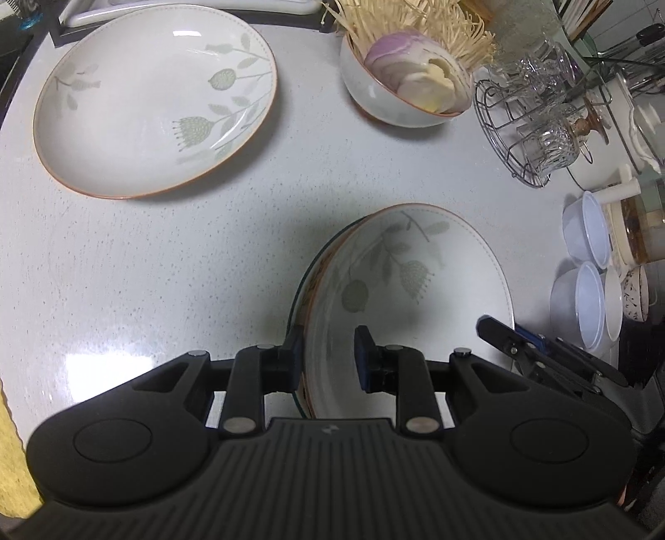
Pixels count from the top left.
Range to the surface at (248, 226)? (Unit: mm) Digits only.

207

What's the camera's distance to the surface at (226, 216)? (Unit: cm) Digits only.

20.2

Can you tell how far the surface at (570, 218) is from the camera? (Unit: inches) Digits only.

14.0

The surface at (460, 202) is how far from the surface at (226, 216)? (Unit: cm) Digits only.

21.7

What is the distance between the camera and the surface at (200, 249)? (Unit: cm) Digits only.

19.2

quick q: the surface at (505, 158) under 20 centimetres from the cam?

No.

